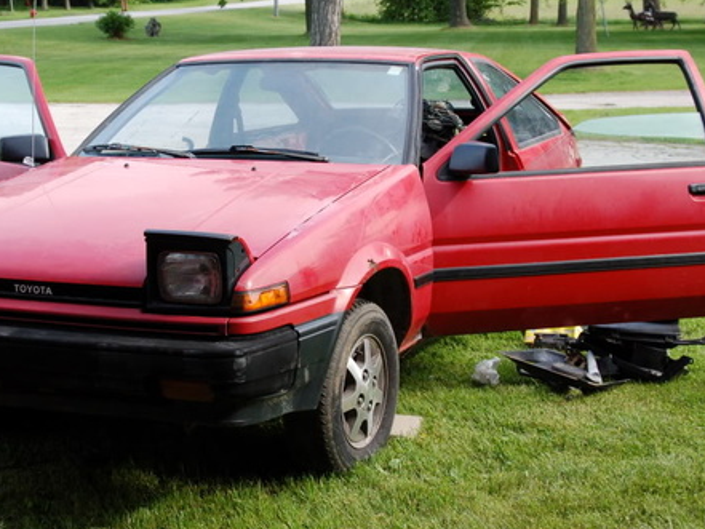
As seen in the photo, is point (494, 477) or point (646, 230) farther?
point (646, 230)

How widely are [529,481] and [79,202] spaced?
1.95 meters

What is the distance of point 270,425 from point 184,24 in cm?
5228

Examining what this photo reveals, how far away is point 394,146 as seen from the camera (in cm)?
502

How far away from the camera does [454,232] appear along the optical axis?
503cm

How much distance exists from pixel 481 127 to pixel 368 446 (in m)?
1.57

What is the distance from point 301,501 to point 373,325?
71 centimetres

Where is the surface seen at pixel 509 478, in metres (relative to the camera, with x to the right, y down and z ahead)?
(0.56, 0.77, 4.25)

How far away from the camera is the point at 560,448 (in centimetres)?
460

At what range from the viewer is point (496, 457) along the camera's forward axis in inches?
177

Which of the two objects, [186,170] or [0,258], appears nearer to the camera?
[0,258]

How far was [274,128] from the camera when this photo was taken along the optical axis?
528cm

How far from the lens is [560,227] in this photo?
513 centimetres

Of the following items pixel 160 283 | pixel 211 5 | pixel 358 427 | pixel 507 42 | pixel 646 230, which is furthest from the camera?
pixel 211 5

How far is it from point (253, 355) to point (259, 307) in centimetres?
17

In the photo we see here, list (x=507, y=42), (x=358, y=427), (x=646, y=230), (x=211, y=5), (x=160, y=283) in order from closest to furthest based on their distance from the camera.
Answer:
(x=160, y=283) < (x=358, y=427) < (x=646, y=230) < (x=507, y=42) < (x=211, y=5)

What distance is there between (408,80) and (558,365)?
4.80 feet

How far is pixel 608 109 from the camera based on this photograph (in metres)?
19.6

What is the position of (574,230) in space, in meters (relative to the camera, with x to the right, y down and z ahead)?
(0.97, -0.15, 5.15)

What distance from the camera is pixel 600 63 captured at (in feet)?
17.3

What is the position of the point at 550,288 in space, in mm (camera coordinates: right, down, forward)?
(865, 104, 5159)

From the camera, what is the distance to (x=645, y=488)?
417 cm

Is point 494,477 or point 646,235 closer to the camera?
point 494,477
